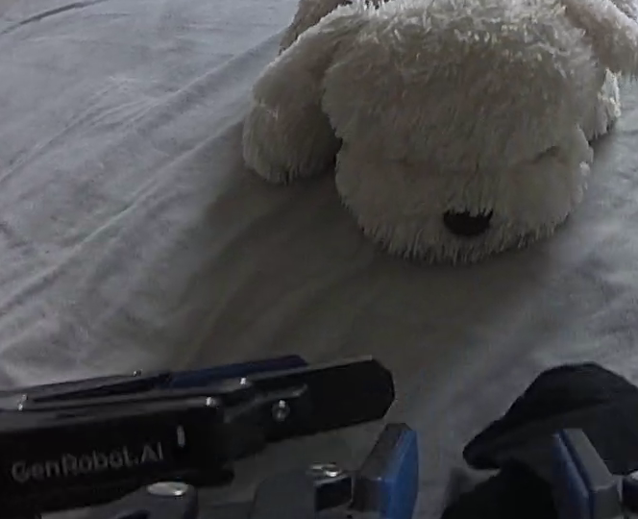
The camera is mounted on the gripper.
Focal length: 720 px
1. Going by depth from the camera, is the white plush dog seen at (464, 92) the nearer one relative to the point at (283, 308)? True or false?
True
2. Say the depth of the point at (145, 298). I need it in inches.
13.9
3. Who's closer to the camera, the point at (278, 283) or the point at (614, 337)?
point at (614, 337)
